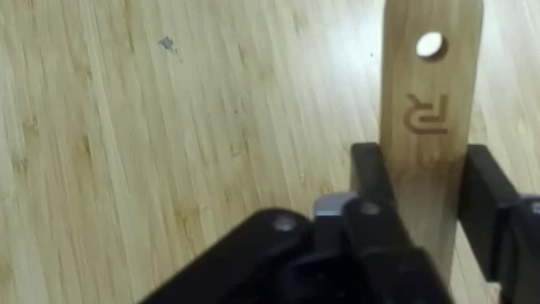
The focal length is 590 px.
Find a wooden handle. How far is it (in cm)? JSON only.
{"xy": [434, 3], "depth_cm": 15.0}
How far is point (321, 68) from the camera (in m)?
0.32
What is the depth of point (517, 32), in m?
0.32
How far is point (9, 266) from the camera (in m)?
0.29
